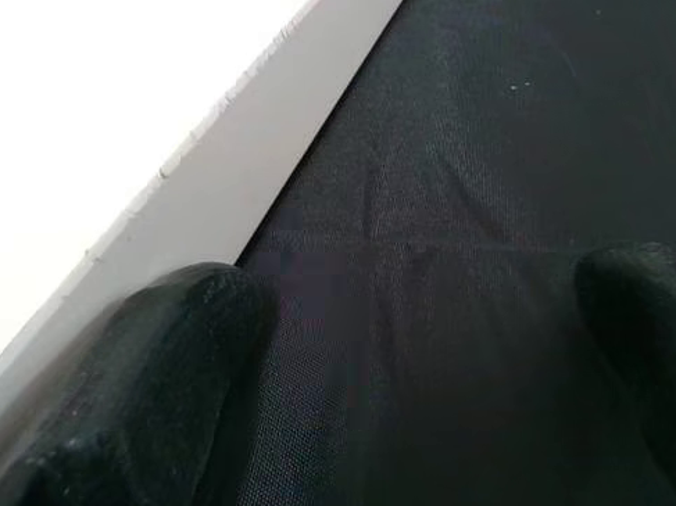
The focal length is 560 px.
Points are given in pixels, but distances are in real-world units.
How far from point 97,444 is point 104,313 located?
2.4cm

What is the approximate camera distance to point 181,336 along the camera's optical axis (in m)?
0.071

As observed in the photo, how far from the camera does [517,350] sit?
3.94 inches

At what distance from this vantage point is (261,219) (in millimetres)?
118

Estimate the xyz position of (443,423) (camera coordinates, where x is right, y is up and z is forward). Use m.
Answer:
(0.018, -0.028, 0.093)

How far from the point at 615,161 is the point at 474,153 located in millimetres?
34

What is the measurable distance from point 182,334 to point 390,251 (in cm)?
5.2

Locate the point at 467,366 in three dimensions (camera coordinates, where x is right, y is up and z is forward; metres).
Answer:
(0.023, -0.020, 0.099)

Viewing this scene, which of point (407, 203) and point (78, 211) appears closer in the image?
point (78, 211)

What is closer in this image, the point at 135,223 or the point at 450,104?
the point at 135,223

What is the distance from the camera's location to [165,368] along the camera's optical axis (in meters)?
0.067

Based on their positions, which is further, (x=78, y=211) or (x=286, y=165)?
(x=286, y=165)

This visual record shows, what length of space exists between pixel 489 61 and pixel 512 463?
0.349ft

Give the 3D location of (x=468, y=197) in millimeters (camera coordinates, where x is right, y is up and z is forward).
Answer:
(28, 12, 120)

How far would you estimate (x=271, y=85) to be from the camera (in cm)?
9.5

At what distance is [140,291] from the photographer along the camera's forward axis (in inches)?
3.02

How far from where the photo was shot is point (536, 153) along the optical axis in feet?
0.418

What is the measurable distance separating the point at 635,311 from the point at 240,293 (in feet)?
0.190

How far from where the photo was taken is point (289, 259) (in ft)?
0.371

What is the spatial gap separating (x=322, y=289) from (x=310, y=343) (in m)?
0.011

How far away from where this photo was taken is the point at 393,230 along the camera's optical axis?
11.6 cm
